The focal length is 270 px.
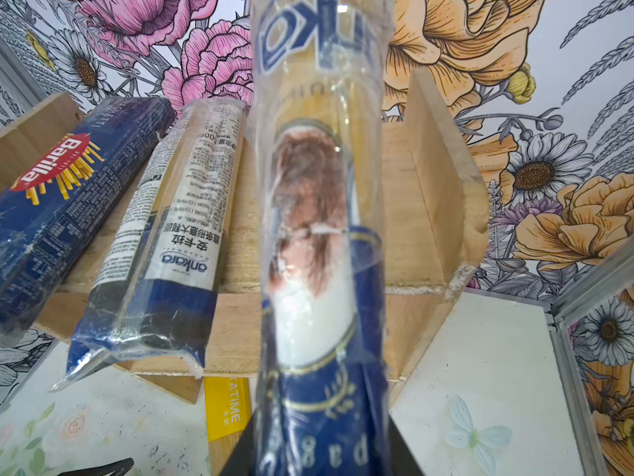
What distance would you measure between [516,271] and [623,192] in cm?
22.4

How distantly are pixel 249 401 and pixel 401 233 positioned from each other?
48.1 centimetres

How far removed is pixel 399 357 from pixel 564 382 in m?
0.447

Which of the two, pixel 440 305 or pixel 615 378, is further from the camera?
pixel 615 378

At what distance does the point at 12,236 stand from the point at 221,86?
392mm

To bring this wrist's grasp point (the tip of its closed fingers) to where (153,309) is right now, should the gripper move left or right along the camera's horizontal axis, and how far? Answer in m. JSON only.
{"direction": "left", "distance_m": 0.093}

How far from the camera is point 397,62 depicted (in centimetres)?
38.2

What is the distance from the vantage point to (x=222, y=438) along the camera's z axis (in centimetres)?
46.2

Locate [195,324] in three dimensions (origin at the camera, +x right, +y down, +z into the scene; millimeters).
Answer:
(-72, 48, 156)

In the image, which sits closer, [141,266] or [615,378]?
[141,266]

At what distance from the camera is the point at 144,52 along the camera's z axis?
18.83 inches

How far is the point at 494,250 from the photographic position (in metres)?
0.562

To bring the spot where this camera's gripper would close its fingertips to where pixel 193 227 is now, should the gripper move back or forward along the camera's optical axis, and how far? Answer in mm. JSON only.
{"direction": "forward", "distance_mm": 96}

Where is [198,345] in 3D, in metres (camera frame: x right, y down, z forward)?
(-0.069, 0.059, 0.153)

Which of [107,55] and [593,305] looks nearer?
[107,55]

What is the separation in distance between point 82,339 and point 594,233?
708 mm

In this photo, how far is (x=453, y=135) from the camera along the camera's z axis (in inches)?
7.45

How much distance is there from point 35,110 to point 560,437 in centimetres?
86.2

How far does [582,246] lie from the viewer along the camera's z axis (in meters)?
0.494

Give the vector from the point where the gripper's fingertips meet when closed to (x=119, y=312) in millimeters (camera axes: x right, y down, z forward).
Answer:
(-110, -16, 57)

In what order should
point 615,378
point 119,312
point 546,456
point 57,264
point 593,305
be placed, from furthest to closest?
point 593,305, point 615,378, point 546,456, point 57,264, point 119,312

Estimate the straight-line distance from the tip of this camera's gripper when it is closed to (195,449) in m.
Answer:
0.551

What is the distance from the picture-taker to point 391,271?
186mm

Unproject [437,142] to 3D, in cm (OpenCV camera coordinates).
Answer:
(8.8, -6.5, 19.8)

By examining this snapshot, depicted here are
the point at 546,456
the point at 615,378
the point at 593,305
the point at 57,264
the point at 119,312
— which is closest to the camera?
the point at 119,312

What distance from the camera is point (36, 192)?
0.671 ft

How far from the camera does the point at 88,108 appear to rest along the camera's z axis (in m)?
0.603
